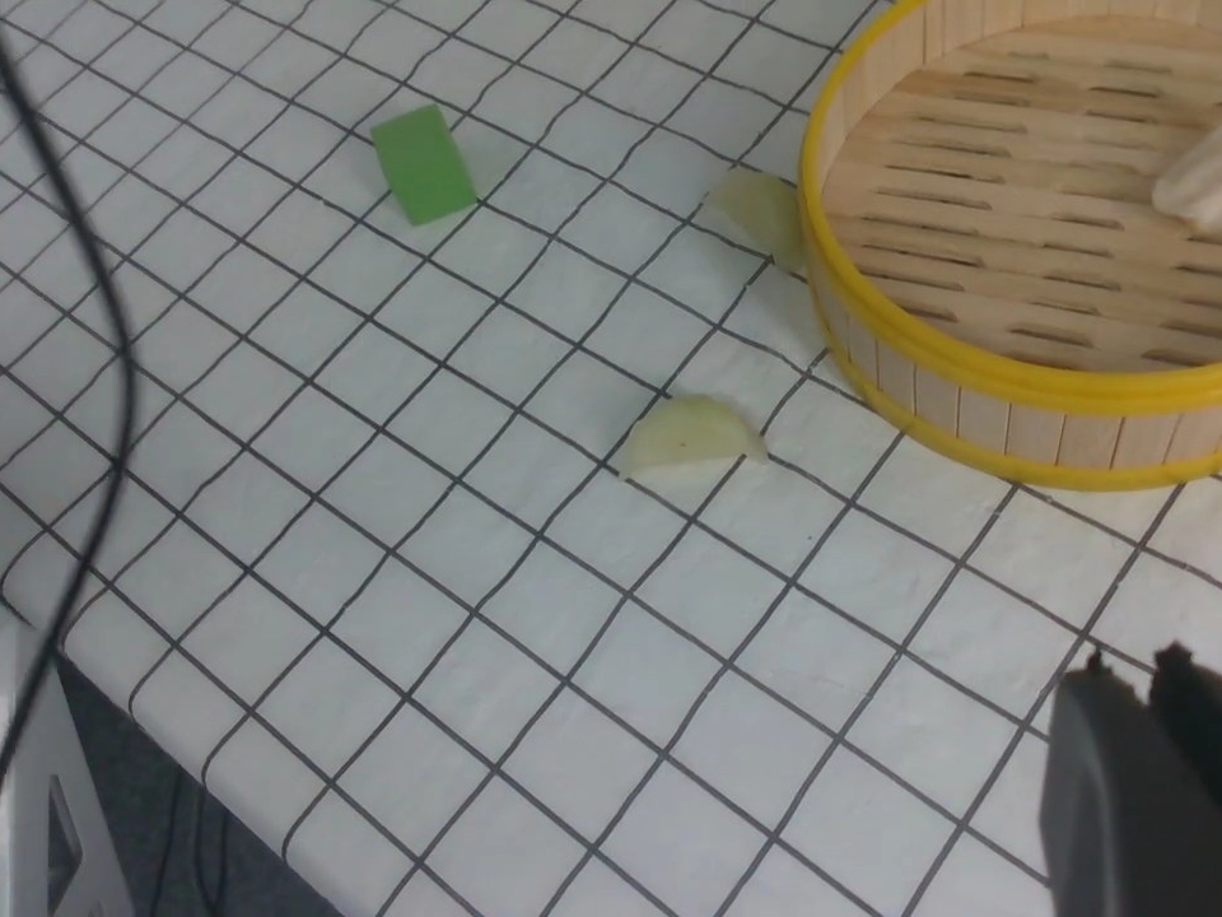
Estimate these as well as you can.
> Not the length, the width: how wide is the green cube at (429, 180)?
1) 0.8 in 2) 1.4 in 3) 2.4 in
2) 1.4 in
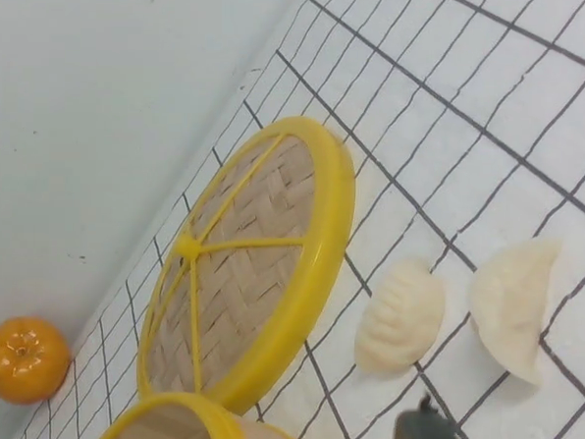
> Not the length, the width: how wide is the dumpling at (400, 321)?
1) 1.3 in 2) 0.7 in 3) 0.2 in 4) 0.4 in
1) 1.3 in
